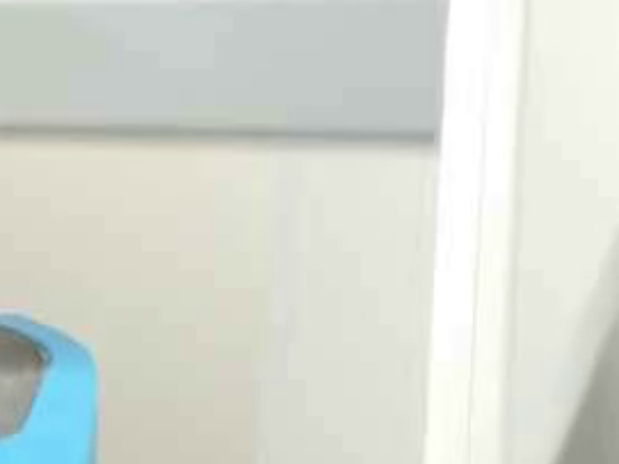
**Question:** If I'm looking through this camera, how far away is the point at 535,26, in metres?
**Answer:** 0.351 m

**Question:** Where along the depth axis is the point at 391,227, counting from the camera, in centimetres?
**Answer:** 43.6 cm

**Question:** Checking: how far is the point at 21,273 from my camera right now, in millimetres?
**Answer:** 1097 mm

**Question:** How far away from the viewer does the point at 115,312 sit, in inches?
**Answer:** 42.9 in

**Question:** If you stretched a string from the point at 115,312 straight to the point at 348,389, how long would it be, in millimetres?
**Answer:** 661 mm

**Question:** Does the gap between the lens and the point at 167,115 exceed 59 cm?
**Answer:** no

